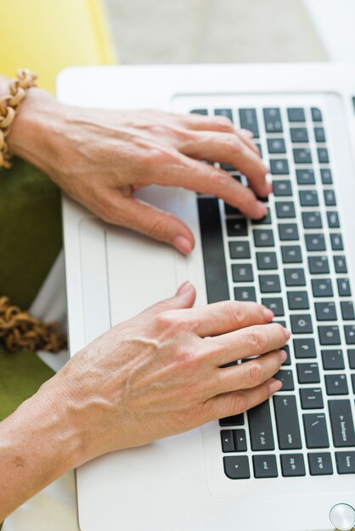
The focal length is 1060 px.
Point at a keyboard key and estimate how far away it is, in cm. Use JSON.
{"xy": [213, 250], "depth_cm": 75.2}
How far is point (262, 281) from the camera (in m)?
0.74
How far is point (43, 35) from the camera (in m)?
0.87
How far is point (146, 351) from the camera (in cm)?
70.2
